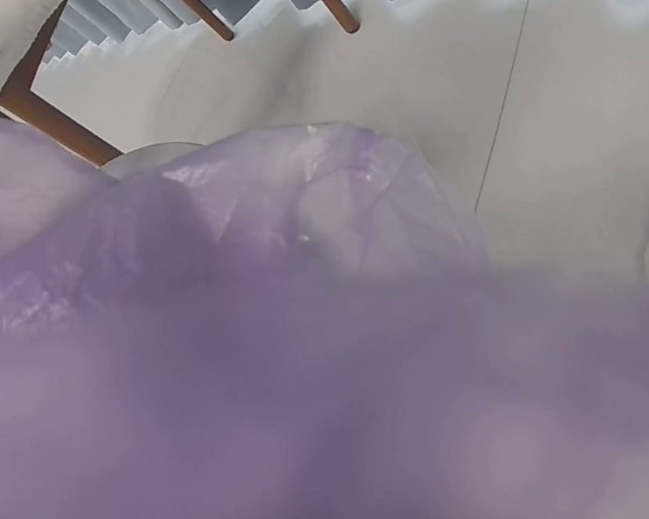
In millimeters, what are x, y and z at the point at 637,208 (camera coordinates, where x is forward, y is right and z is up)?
(377, 355, 56)

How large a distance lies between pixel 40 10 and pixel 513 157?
1.750 ft

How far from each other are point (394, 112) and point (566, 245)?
0.317m

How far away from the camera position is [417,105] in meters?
0.563

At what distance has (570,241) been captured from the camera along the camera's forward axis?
1.356ft

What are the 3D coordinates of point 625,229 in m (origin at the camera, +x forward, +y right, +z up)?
(0.380, 0.338, 0.031)

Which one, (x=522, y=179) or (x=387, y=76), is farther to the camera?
(x=387, y=76)

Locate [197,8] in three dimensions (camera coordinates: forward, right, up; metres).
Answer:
(0.758, -0.282, 0.521)

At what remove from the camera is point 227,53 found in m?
0.851

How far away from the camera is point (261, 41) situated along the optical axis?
80.3 centimetres

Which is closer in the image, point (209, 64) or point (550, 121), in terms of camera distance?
point (550, 121)

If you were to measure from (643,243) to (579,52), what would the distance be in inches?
11.09

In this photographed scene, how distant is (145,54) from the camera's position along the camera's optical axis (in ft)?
3.400

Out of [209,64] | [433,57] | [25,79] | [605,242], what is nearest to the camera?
[25,79]

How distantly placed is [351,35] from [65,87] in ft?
4.019

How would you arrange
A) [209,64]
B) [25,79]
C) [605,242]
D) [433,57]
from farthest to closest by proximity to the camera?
[209,64] > [433,57] > [605,242] > [25,79]

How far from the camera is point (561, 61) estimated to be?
45.8 cm

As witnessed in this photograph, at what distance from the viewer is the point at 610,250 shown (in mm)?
385

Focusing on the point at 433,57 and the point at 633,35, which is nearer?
the point at 633,35

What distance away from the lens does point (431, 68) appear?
56.4 centimetres

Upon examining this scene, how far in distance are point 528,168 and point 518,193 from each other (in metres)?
0.036

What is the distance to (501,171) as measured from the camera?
47.4 cm

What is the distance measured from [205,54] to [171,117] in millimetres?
172
